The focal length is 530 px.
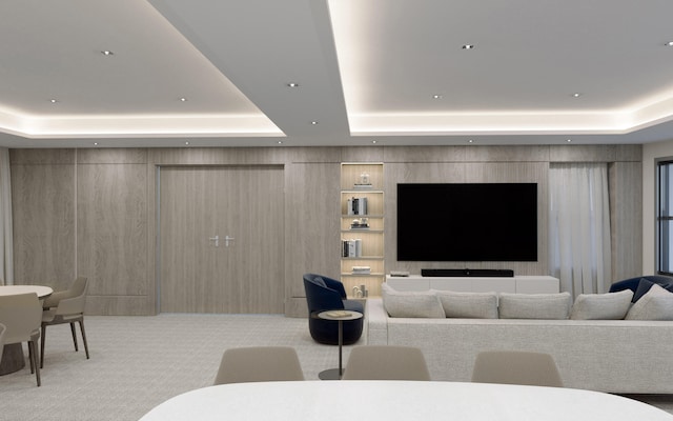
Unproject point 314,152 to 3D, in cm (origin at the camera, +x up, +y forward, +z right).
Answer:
(89, 816, -33)

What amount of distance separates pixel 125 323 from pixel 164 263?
45.3 inches

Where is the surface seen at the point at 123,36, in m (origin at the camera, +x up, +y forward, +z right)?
(1.32, 4.07, -1.62)

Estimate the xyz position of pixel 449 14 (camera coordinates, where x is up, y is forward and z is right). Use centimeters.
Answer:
(134, 366, 77)

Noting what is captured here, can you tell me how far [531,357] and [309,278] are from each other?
14.3ft

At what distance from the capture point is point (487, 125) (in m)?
7.37

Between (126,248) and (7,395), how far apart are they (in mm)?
3929

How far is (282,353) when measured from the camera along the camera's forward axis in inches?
110

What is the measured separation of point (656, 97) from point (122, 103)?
20.9 feet

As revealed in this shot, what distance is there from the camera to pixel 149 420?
2014mm

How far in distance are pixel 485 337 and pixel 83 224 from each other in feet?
21.8

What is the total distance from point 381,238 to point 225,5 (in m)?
5.87

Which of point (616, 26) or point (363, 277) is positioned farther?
point (363, 277)

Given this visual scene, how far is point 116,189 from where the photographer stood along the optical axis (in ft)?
27.5

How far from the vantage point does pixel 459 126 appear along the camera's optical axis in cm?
741

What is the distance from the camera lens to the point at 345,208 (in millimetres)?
8312

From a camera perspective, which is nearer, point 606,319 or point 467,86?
point 606,319

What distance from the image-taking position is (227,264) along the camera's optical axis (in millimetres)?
8414

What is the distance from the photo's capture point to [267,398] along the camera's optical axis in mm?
2266

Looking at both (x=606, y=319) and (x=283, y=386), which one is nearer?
(x=283, y=386)

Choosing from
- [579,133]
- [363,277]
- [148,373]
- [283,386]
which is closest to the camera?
[283,386]

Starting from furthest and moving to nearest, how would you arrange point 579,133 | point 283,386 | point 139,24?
point 579,133, point 139,24, point 283,386

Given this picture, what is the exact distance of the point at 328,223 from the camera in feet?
26.7
